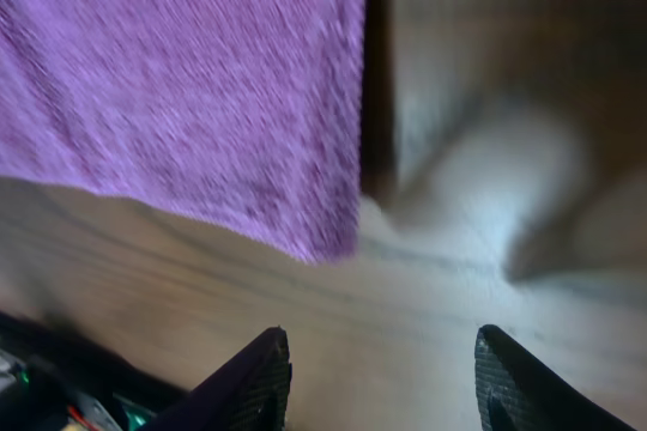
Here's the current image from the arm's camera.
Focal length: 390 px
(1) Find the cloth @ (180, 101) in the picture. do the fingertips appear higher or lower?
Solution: lower
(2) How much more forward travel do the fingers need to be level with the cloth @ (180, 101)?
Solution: 5.0 cm
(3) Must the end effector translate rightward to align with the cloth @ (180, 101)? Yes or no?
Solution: no
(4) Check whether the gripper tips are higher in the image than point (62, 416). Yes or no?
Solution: yes
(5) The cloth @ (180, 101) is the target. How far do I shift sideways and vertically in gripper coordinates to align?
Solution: left: 6.1 cm, then up: 5.3 cm
